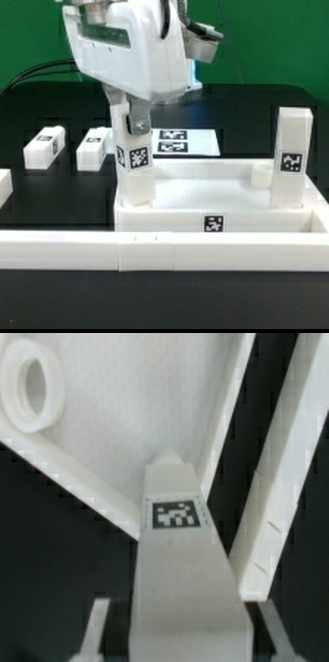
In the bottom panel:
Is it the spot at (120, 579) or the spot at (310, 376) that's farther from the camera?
The spot at (120, 579).
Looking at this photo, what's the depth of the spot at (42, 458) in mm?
~156 millimeters.
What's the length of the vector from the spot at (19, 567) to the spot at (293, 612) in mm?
~236 millimeters.
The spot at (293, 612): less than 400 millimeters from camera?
Yes.
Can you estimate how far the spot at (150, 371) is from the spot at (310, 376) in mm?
~109 millimeters.
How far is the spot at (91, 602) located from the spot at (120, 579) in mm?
~28 millimeters.
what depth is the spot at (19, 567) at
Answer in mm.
~192 millimeters.
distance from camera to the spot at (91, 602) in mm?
~199 millimeters.
